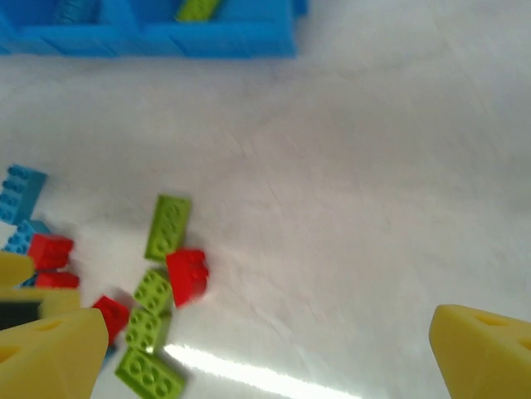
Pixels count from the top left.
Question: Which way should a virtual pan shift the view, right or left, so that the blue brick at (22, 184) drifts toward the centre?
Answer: Left.

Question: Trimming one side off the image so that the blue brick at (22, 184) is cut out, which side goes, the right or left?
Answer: Left.

